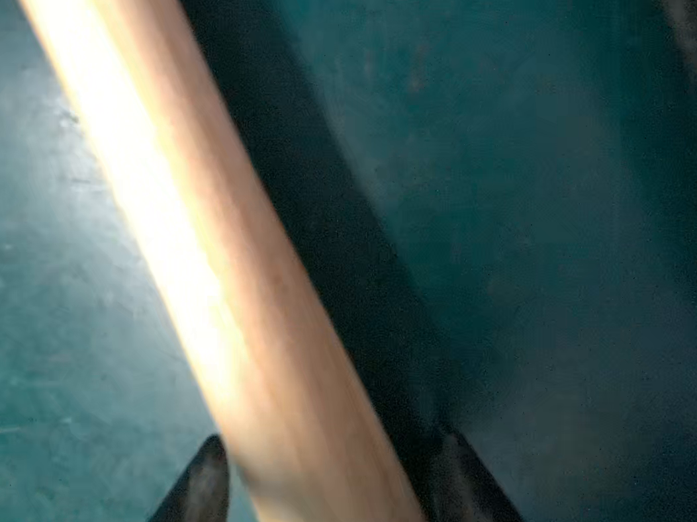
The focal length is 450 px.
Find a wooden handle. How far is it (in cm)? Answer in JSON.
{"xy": [308, 445], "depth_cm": 7.6}
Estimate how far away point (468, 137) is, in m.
0.083
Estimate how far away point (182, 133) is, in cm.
7.4
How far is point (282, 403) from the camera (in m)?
0.076
